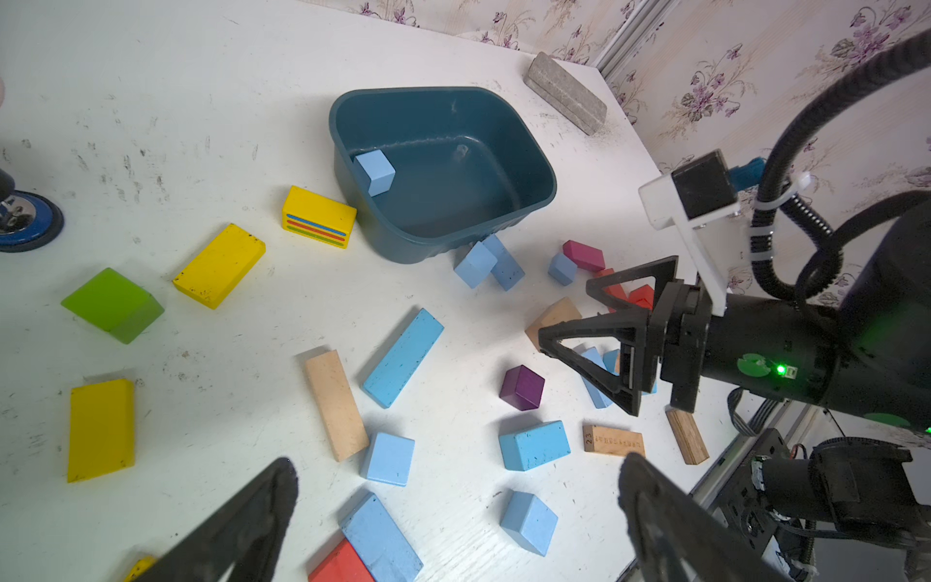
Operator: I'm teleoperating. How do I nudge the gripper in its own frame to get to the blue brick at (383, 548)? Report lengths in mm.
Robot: 54 mm to the left, 168 mm down, 64 mm forward.
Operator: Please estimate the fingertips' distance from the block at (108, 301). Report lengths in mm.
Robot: 248 mm.
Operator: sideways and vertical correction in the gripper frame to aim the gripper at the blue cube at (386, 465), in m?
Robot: 0.054 m to the left, 0.128 m down.
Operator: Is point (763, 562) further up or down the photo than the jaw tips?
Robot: Down.
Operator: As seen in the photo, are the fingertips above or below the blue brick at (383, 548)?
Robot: Above.
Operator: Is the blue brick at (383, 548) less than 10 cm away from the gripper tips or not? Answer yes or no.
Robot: No.
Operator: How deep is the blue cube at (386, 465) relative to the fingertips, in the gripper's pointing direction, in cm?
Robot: 9.4 cm.
